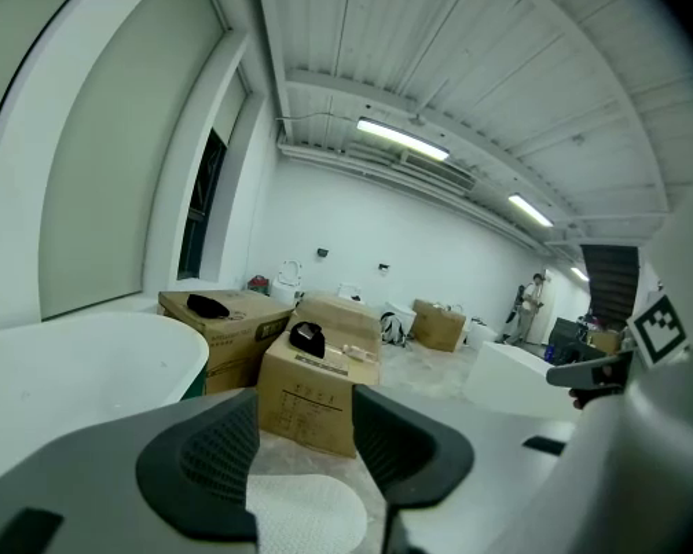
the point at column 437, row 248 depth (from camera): 398 cm.
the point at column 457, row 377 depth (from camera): 231 cm.
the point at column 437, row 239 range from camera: 396 cm.
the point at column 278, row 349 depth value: 88 cm.
